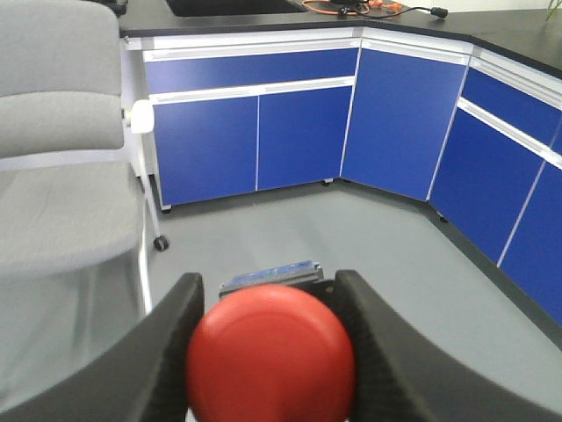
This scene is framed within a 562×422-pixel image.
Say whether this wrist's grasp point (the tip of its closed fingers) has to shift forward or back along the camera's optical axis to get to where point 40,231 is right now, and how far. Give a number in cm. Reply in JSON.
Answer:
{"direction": "forward", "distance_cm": 92.4}

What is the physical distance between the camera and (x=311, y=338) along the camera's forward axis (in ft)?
0.30

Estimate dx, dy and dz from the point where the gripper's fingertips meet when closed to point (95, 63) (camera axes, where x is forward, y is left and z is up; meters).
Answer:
(1.121, 0.501, 0.393)

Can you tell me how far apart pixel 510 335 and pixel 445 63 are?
922 millimetres

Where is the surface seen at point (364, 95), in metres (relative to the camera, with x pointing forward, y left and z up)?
(1.729, -0.369, 0.383)

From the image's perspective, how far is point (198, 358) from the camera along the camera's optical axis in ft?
0.30

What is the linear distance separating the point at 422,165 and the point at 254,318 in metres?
1.79

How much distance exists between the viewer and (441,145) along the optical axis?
1692 millimetres

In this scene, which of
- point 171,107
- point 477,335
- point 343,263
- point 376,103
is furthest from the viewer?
point 376,103

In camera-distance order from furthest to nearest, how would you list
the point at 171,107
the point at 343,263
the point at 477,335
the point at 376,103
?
the point at 376,103, the point at 343,263, the point at 171,107, the point at 477,335

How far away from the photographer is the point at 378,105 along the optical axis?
172.6 centimetres

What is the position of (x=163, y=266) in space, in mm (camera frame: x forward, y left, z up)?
(1574, 391, -271)

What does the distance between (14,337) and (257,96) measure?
1.11m

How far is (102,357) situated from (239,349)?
0.03 meters

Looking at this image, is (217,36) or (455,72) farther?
(455,72)

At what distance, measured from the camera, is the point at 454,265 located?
1.62 metres

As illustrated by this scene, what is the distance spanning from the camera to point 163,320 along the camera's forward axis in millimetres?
90

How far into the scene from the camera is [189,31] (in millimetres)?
1391

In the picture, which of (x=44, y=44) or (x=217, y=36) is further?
(x=217, y=36)

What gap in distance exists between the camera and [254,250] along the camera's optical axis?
166.2cm

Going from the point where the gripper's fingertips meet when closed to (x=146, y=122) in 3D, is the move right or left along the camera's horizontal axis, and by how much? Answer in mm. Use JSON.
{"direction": "left", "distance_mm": 327}

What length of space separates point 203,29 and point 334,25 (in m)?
0.47

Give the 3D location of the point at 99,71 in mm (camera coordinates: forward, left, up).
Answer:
(1251, 492, 344)

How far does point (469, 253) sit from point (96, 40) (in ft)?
4.86

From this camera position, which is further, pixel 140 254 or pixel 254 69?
pixel 254 69

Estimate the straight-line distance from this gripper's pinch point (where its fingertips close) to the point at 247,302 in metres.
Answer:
0.03

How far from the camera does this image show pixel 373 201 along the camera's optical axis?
1.96 m
